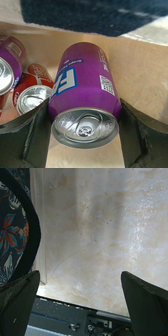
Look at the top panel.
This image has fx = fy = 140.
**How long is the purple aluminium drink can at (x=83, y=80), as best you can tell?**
~11.5 cm

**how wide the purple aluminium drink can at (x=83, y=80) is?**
~5.5 cm

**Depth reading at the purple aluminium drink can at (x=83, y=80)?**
~10.7 cm

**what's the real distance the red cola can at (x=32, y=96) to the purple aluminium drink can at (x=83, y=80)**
~10.0 cm

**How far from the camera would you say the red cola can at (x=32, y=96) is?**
~17.9 cm

